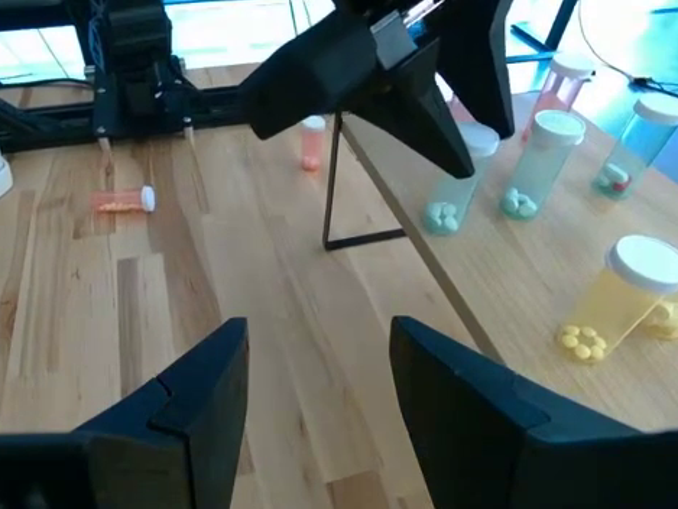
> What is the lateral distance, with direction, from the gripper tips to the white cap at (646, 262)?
5.2 inches to the right
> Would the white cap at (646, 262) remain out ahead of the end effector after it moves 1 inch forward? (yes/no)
yes
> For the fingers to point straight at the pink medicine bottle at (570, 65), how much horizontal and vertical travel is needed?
7.1 inches to the right, 2.6 inches up
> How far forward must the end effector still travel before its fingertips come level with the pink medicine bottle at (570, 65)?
approximately 9.4 inches
